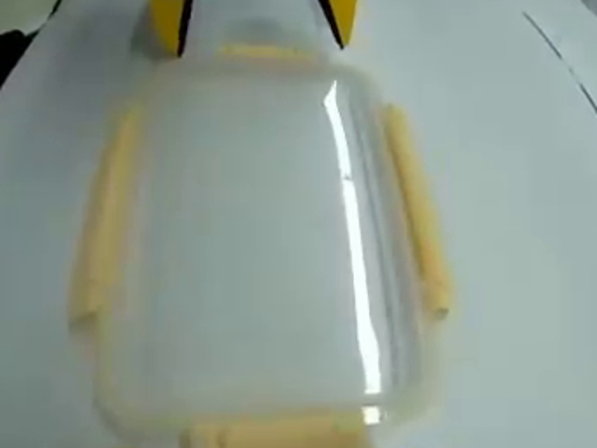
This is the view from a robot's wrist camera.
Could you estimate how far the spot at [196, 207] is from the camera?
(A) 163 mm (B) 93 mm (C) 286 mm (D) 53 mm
A
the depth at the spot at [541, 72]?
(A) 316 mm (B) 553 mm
A
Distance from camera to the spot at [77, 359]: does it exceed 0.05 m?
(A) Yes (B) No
A
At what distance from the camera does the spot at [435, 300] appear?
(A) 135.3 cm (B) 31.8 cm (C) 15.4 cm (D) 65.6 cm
C
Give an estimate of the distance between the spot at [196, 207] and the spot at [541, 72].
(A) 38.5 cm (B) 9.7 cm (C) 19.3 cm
A
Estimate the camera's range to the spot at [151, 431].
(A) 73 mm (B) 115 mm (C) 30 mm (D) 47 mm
B
